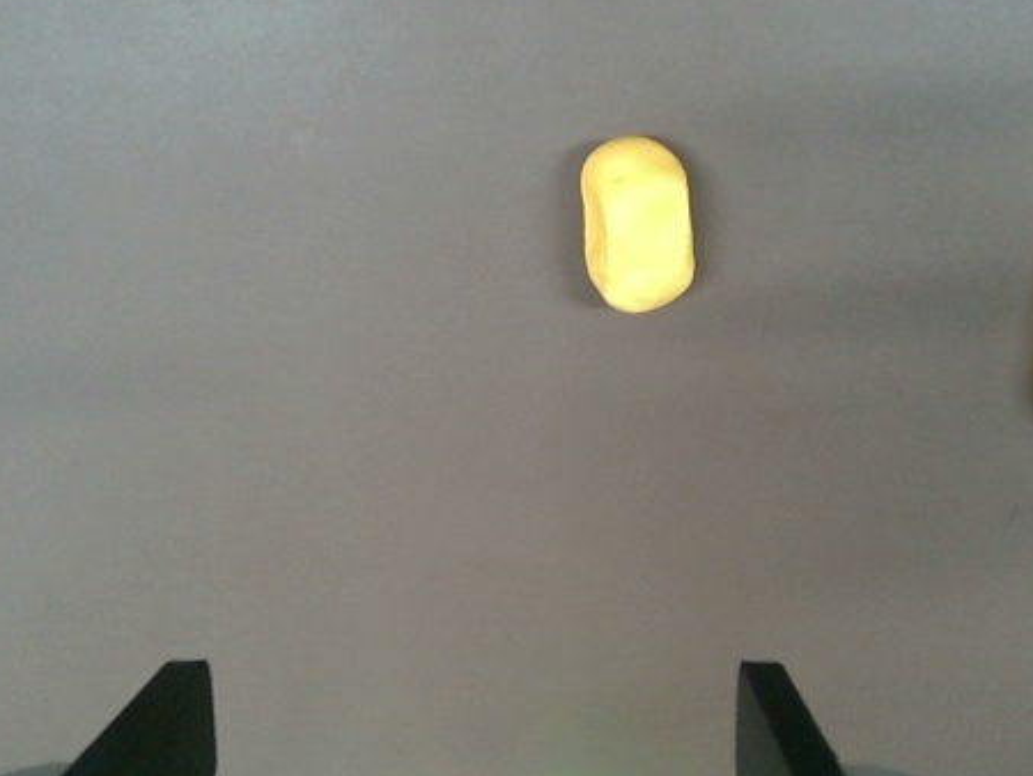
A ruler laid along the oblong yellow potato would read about 4 in.
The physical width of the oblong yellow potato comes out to 2 in.
